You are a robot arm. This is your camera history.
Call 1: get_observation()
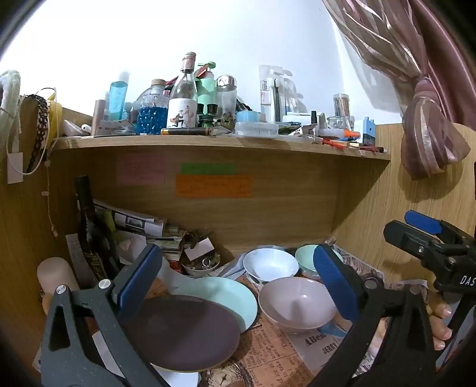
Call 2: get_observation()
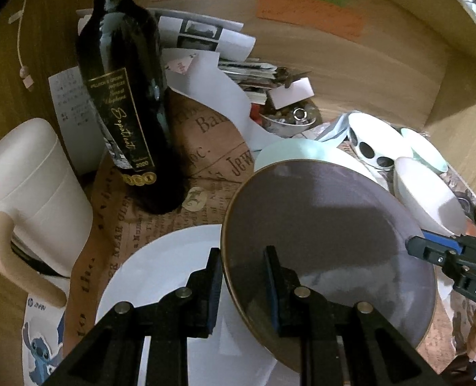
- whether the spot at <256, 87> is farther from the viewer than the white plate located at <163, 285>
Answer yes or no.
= yes
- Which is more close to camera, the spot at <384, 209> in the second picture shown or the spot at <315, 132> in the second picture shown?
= spot at <384, 209> in the second picture shown
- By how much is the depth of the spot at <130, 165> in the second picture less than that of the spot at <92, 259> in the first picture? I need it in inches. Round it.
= 2
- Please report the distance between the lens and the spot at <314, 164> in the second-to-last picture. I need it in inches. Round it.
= 21
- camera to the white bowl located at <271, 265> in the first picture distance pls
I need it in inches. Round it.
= 20
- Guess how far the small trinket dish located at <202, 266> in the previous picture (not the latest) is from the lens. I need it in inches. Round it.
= 17
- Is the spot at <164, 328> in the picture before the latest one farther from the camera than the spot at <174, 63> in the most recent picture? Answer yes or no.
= yes
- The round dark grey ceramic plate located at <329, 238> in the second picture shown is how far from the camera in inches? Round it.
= 6
